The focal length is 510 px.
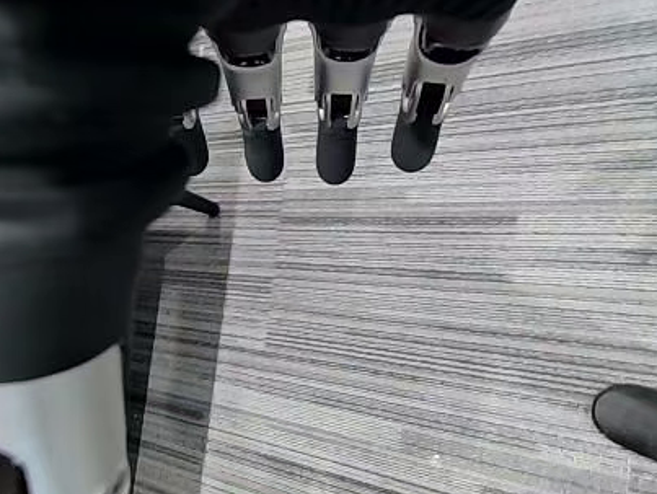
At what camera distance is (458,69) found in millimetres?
145

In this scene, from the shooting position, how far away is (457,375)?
0.615 m

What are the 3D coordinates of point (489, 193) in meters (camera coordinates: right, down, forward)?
(0.189, -0.062, 0.635)

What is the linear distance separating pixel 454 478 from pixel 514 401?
116 millimetres

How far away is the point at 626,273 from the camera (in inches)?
22.31

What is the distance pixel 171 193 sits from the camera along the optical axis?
7.4 cm

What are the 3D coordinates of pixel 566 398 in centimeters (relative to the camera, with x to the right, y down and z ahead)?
(25.7, 16.6, 56.7)

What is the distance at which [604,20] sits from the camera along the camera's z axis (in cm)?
61.6

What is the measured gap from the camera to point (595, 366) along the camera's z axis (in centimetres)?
56.3

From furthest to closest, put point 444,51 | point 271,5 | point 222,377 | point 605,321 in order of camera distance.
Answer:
point 222,377 > point 605,321 > point 444,51 > point 271,5

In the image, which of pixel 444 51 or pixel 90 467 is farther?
pixel 444 51

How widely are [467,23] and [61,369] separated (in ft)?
0.312

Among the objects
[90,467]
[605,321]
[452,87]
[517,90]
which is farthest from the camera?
[517,90]

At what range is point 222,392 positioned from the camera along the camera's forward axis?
750mm

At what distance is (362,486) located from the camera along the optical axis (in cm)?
64.0

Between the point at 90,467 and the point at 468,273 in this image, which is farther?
the point at 468,273

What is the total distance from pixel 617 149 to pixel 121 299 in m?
0.630

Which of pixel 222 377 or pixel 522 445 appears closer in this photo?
pixel 522 445

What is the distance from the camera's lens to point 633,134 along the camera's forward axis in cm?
58.6

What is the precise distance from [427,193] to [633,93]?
0.232 meters

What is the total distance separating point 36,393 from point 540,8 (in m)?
0.711

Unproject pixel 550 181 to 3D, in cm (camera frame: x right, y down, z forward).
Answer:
(24.8, -7.1, 61.1)

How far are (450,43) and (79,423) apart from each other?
0.362ft
